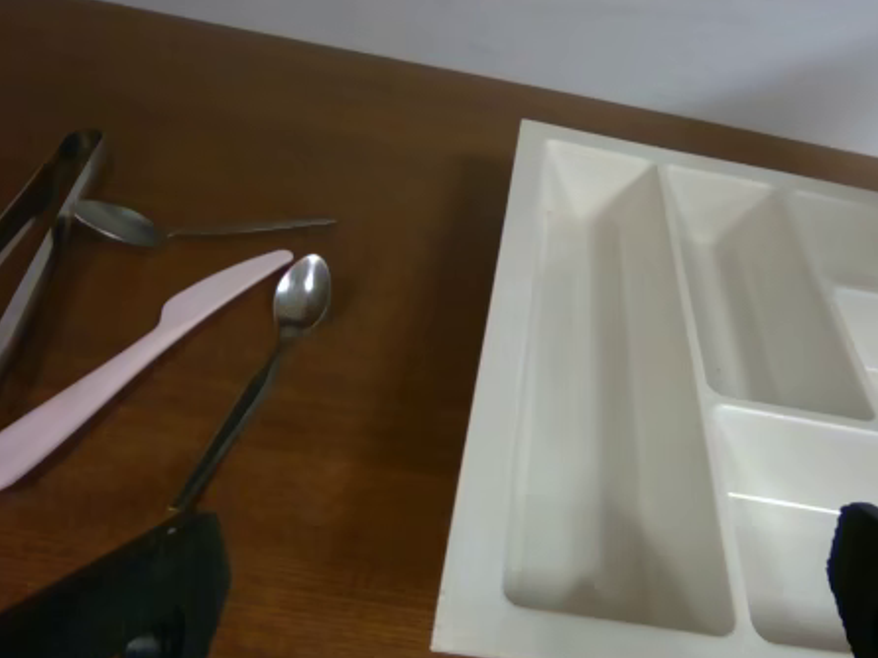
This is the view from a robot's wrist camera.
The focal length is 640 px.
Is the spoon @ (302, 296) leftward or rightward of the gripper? left
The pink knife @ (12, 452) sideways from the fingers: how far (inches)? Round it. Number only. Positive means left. 7
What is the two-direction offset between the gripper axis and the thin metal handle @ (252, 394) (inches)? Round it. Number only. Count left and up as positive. 5, -3
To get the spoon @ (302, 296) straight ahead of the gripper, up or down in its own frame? down
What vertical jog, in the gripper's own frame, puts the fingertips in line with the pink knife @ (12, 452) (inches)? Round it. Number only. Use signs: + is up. -3
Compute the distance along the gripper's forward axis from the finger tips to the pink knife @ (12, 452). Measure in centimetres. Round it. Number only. 11
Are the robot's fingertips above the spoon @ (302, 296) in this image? no
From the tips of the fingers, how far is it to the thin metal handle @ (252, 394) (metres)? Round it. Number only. 0.22
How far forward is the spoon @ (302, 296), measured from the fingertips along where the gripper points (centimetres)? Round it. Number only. 21
